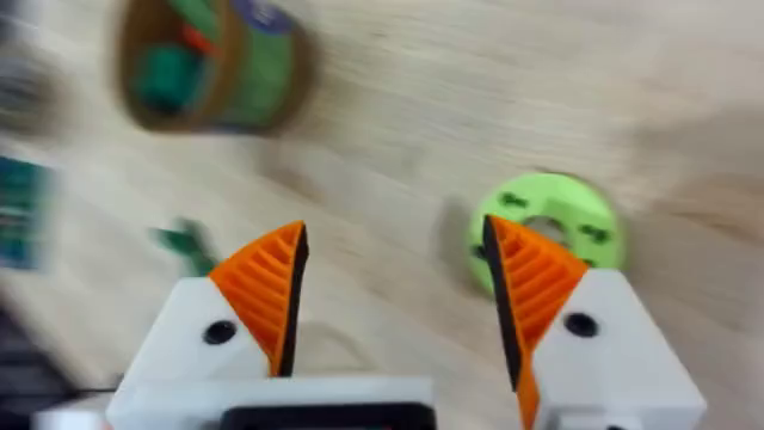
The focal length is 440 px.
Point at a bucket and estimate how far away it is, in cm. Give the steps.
Pixel: (251, 93)
Edge pixels: (117, 66), (312, 66)
Apparent size = 312 - 117 = 195 px
Real size ≈ 15.7 cm
Depth = focal length * real size / apparent size = 440 * 15.7 / 195 = 35.4 cm
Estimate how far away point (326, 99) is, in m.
0.38
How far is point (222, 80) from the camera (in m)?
0.31
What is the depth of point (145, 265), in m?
0.51
